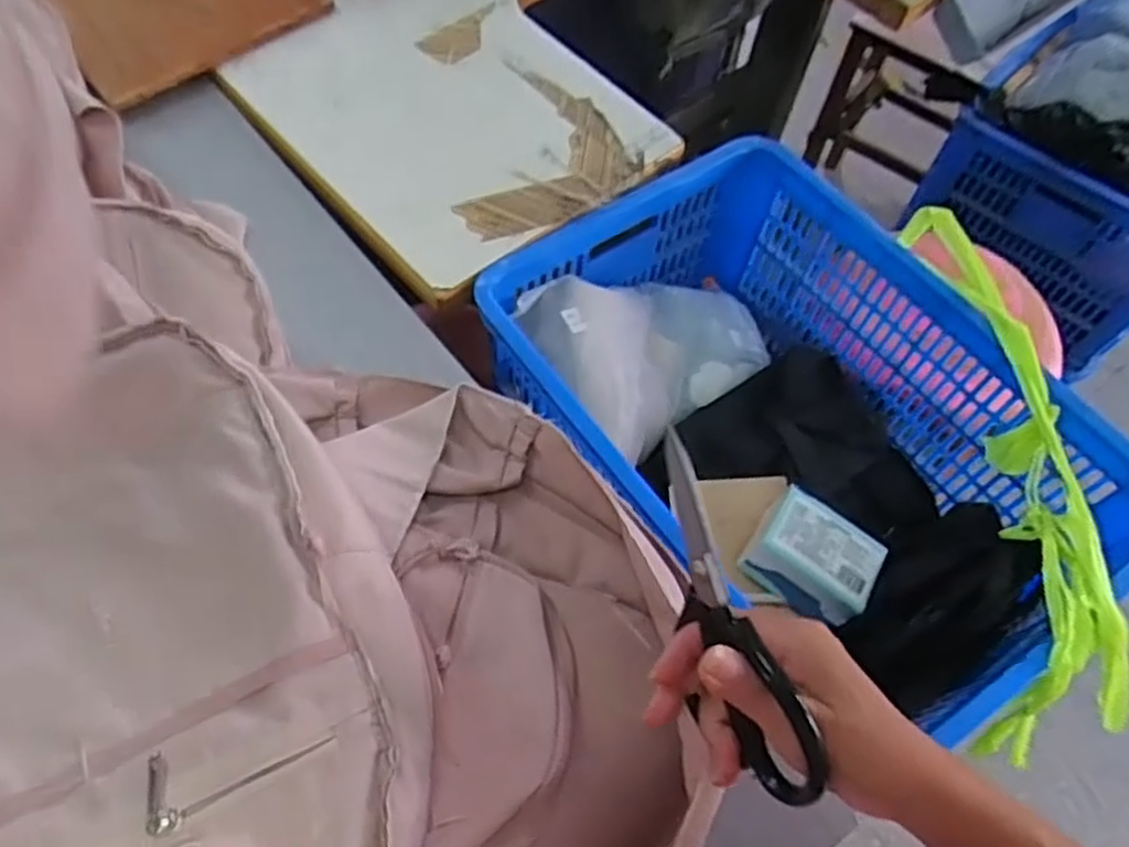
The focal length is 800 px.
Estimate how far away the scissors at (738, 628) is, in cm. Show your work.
Opposite edges: (662, 443), (825, 786)
Actual size parallel to the image plane ≈ 17.5 cm
Apparent size = √((825 − 662)² + (786 − 443)²) = 380 px
Depth = focal length × actual size ÷ apparent size = 800 × 17.5 ÷ 380 = 36.8 cm
